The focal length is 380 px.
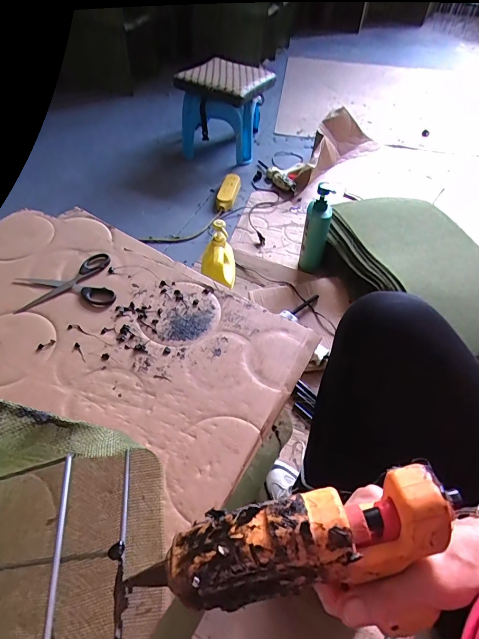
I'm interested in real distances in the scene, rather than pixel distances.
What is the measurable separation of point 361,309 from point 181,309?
24.8 centimetres

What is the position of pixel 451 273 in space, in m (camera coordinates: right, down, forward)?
(0.502, -0.110, 0.894)

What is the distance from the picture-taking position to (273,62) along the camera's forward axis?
2131 millimetres

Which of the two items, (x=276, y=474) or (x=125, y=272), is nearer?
(x=125, y=272)

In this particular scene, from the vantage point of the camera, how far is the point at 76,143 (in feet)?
5.16

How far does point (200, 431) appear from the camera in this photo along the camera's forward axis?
435 millimetres

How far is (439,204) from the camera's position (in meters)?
1.55

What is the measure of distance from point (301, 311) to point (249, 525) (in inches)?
31.47

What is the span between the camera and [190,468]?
409mm

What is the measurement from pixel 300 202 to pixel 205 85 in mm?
506

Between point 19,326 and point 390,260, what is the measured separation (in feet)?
2.58

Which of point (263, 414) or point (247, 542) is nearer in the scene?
point (247, 542)

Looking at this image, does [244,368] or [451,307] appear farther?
[451,307]

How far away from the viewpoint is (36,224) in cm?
64.3

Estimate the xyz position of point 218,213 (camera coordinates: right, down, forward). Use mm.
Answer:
(-70, -351, 1252)

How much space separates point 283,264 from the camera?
43.36 inches

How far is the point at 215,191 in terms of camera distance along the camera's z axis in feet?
4.24

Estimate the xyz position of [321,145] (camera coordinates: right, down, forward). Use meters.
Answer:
(0.288, -0.608, 1.316)

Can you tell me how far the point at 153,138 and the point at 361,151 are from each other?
0.86 metres

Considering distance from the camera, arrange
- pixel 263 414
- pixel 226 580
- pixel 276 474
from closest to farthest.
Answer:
1. pixel 226 580
2. pixel 263 414
3. pixel 276 474

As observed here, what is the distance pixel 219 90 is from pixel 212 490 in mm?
1279

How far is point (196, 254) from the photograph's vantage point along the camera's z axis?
113.5cm

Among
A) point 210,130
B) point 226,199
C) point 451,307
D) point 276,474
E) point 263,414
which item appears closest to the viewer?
point 263,414
